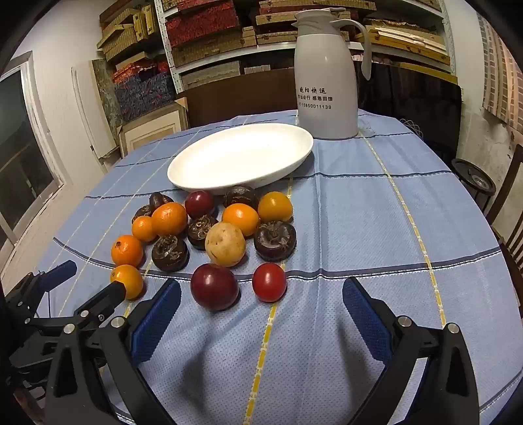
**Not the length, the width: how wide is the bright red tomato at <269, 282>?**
I'd say 1.1 inches.

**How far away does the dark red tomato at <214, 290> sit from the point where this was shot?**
I'd estimate 5.7 inches.

